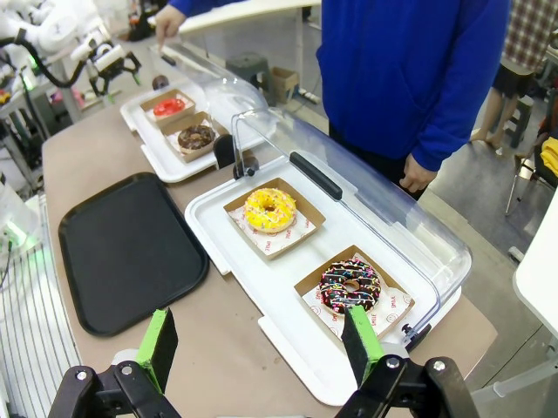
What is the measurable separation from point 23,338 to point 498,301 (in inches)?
73.54

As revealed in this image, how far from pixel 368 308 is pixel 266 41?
279.1 centimetres

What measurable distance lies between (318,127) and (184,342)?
2201mm

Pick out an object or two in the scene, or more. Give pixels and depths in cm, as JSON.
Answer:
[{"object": "sprinkled donut", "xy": [351, 284], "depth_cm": 45.2}]

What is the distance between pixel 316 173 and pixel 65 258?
52.8 centimetres

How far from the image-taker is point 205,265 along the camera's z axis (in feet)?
1.714

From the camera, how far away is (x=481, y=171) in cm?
192.2

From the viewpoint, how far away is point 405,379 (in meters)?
0.086

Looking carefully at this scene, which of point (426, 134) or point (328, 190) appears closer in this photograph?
point (328, 190)

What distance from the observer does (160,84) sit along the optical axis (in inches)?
35.97

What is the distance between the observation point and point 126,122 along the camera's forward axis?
85.3cm

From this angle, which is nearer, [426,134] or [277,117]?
[277,117]

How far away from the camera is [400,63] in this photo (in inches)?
19.75

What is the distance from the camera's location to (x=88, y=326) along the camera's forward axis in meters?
0.452

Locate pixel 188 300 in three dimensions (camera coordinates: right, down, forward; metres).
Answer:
(-0.148, 0.138, 0.489)

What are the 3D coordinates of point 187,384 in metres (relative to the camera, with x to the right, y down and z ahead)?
(-0.134, 0.245, 0.399)

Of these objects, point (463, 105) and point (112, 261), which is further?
point (112, 261)

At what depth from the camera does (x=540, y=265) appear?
0.481 meters
